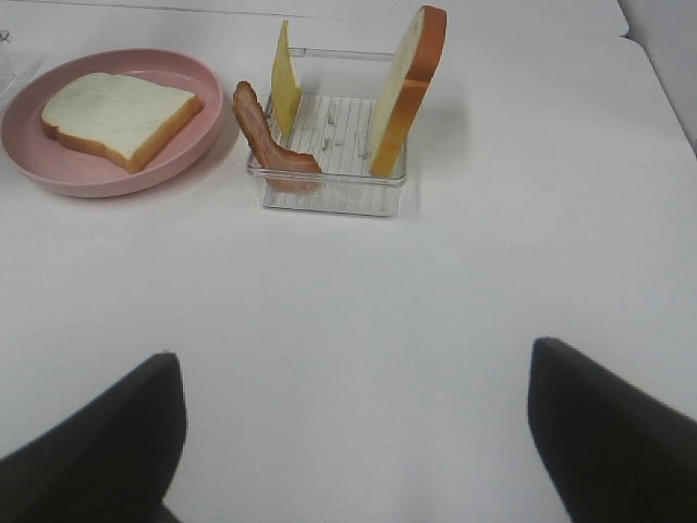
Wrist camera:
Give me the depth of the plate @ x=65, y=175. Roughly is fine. 50 centimeters.
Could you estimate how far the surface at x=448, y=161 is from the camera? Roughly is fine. 53 centimeters.
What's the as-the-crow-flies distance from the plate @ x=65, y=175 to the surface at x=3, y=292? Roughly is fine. 13 centimeters.
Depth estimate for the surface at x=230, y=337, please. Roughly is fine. 40 centimeters.
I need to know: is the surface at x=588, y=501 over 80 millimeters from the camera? Yes.
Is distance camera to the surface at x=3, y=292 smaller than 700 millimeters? Yes.
